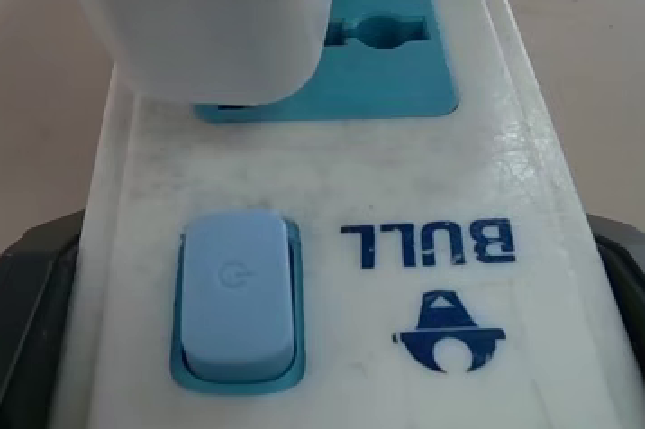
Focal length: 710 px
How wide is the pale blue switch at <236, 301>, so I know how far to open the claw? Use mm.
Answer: 11
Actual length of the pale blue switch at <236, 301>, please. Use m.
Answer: 0.018
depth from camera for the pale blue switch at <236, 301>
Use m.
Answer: 0.070
